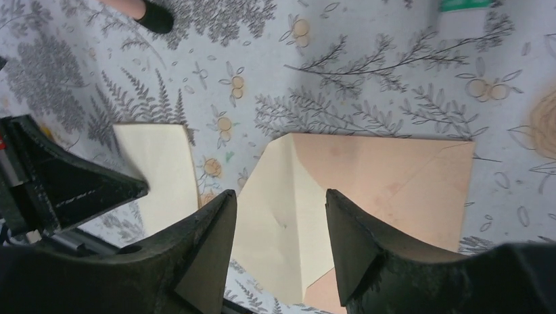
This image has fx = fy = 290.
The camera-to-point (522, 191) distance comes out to 16 cm.
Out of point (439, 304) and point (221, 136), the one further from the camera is point (221, 136).
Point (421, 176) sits 18 cm from the camera.
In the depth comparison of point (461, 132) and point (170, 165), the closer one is point (461, 132).
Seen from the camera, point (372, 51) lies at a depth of 17 cm.
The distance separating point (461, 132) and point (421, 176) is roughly 3 cm.
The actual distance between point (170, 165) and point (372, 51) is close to 20 cm.
